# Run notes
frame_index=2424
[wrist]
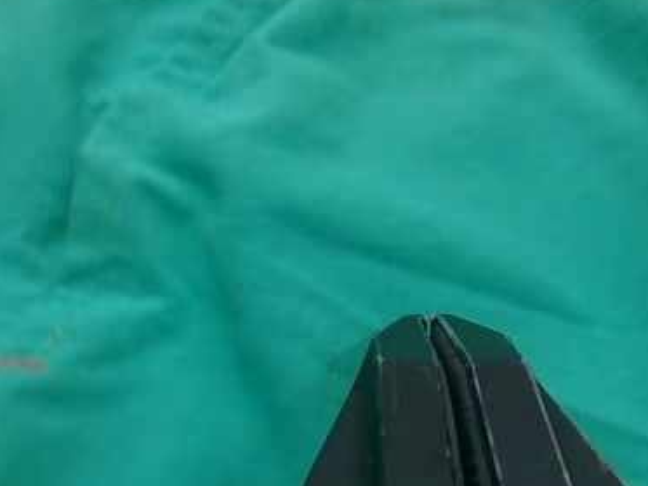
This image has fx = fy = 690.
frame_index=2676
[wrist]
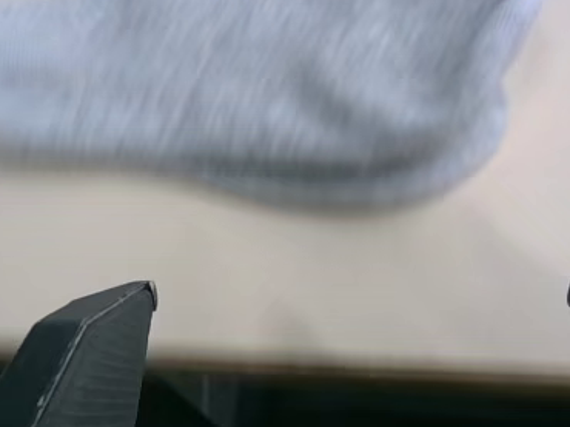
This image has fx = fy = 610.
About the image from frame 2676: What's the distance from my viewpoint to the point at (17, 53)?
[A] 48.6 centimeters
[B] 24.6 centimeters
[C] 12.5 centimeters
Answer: B
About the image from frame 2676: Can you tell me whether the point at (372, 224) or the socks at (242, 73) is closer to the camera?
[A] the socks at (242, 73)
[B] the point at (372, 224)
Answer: B
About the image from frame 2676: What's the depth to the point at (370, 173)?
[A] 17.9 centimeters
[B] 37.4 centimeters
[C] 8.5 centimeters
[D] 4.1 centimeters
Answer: A
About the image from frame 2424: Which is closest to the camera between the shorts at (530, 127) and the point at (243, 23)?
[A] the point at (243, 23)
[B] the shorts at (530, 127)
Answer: B
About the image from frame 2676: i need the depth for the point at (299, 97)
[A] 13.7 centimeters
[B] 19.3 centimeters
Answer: B
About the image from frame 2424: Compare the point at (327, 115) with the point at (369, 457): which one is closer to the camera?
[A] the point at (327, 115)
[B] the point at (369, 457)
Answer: B
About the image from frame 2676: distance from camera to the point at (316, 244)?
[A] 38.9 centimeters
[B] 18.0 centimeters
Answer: B
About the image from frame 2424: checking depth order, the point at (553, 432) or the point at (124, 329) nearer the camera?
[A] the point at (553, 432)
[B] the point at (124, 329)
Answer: A
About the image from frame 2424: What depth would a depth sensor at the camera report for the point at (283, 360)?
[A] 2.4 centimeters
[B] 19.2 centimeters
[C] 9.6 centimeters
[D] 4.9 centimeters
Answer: C
